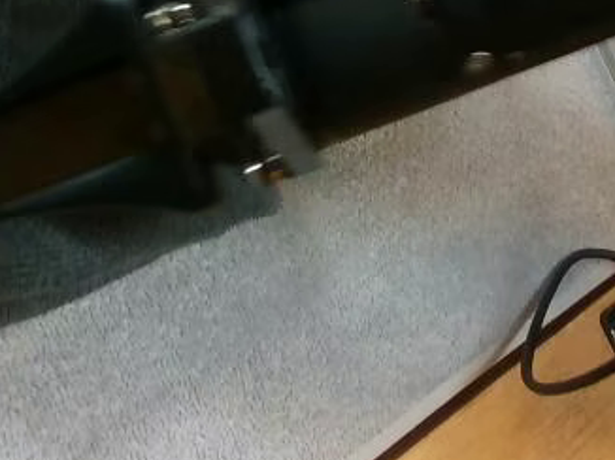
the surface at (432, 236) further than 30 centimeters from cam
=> yes
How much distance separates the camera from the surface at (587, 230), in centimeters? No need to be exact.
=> 48 centimeters
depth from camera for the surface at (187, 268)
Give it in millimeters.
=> 367 millimeters
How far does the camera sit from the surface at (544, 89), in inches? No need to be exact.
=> 19 inches
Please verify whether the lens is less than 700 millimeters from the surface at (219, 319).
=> yes
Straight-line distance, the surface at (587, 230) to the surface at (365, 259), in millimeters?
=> 120 millimeters
